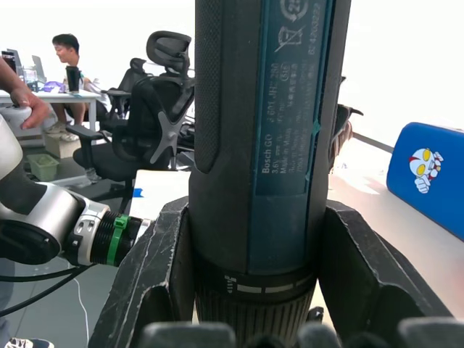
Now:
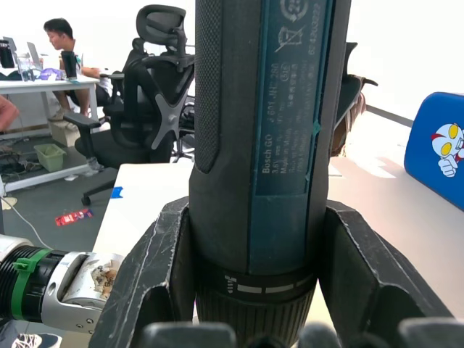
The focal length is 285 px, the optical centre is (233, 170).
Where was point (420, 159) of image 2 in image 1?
[399, 178]
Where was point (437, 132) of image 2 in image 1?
[413, 155]
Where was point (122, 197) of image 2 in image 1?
[142, 197]
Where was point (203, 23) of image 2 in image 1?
on the gripper
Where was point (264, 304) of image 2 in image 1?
on the gripper
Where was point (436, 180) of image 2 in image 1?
[413, 196]
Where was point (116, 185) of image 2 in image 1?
[136, 187]
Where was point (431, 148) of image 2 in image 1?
[408, 168]
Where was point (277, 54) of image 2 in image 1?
on the gripper
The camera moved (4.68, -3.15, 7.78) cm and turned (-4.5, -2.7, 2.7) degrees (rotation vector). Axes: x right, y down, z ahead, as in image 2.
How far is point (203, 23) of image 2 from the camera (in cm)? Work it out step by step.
Same point in image 1: it moves with the camera, so can't triangulate
Estimated depth ≈ 6.0 cm
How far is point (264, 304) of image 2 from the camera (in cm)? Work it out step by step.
Same point in image 1: it moves with the camera, so can't triangulate
Estimated depth ≈ 7.2 cm
